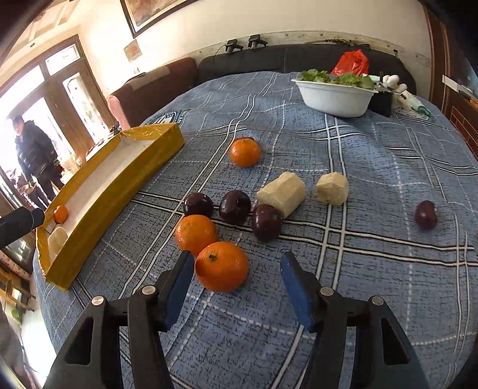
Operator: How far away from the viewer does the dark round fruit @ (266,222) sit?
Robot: 13.4 cm.
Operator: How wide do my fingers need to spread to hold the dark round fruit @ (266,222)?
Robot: Maybe 2.3 cm.
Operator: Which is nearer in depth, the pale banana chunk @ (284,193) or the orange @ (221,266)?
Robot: The orange sits closer.
